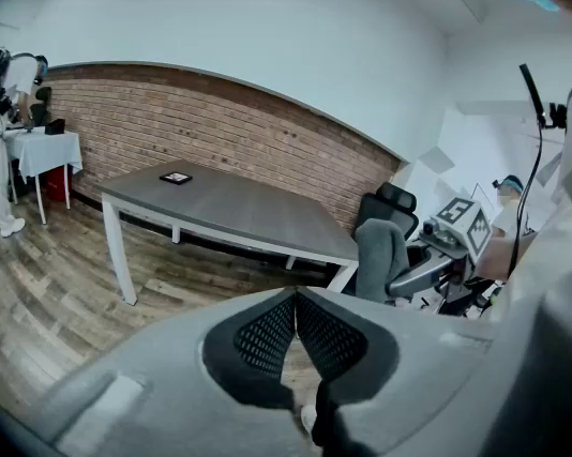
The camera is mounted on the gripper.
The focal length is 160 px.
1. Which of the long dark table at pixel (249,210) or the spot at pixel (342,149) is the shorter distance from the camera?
Closer: the long dark table at pixel (249,210)
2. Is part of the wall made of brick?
Yes, the lower part is.
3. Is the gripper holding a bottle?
No, it isn't.
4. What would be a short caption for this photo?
Robot gripper facing a nearly empty gray table
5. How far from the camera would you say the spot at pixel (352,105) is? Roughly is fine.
Around 38 in.
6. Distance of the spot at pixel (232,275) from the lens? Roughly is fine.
Depth: 56 in.
